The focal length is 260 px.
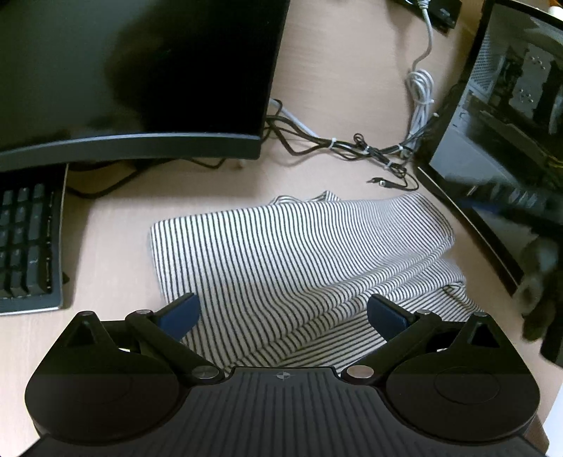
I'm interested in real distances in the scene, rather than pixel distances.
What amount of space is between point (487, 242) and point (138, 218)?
45.3 cm

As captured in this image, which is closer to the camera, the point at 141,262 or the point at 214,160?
the point at 141,262

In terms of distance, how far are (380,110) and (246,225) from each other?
347 mm

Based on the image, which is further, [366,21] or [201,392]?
[366,21]

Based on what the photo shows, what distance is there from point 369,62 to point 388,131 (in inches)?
5.50

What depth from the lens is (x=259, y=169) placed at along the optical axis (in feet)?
1.06

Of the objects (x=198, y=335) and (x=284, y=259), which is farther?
(x=284, y=259)

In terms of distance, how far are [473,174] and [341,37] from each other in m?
0.29

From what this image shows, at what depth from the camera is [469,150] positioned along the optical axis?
327mm

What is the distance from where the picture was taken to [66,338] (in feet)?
0.22

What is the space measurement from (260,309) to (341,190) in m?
0.22

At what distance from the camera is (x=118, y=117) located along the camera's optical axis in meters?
0.13

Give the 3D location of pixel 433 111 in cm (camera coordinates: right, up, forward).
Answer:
(28.5, 23.3, 38.4)

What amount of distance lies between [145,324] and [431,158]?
18.99 inches

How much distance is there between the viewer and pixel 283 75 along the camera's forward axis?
1.052 ft

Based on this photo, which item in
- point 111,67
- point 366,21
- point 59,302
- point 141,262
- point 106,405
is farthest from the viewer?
point 366,21

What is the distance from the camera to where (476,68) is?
0.27 m

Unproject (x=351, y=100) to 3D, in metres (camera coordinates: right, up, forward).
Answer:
(0.119, 0.221, 0.372)

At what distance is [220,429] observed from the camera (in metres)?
0.04

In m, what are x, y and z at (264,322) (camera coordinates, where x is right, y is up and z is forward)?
(-0.008, -0.053, 0.166)

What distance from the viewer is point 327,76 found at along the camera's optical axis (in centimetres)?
33.6

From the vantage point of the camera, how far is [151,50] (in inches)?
4.48

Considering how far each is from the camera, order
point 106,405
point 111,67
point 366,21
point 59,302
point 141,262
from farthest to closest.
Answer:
point 366,21
point 141,262
point 59,302
point 111,67
point 106,405
